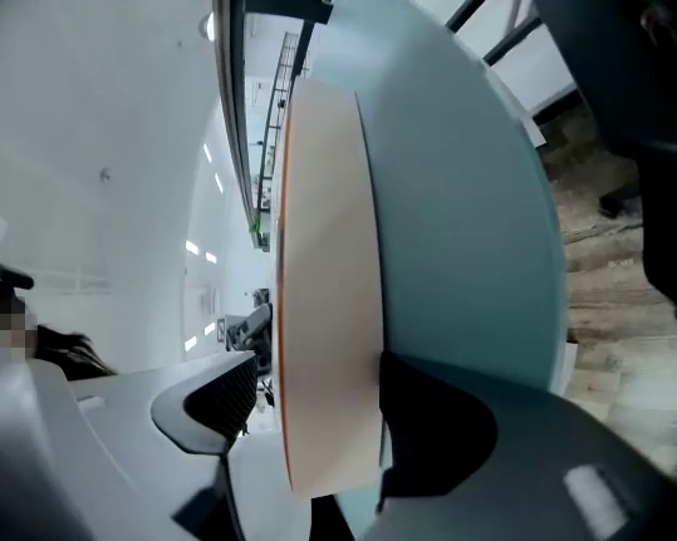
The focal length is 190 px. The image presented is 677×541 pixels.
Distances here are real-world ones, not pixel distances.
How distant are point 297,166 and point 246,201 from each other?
4.417ft

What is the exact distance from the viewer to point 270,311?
288 mm

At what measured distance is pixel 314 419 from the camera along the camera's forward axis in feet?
0.249

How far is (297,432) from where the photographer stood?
73 mm

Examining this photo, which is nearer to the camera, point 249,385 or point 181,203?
point 249,385

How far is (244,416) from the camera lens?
2.83 inches

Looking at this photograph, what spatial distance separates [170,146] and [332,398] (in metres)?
3.972

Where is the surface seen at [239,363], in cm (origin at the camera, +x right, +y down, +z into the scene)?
(-4.1, 4.0, 7.0)

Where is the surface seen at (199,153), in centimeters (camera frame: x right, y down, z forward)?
(-256.2, -218.8, 264.5)

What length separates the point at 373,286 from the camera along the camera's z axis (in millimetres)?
93

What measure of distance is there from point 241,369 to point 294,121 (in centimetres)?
13.6

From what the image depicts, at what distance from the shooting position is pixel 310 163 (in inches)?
3.65

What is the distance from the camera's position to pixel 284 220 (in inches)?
3.35

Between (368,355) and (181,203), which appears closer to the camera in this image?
(368,355)

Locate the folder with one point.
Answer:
[322, 264]

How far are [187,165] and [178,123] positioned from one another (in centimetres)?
79.0

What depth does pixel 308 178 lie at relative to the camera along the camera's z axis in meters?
0.092
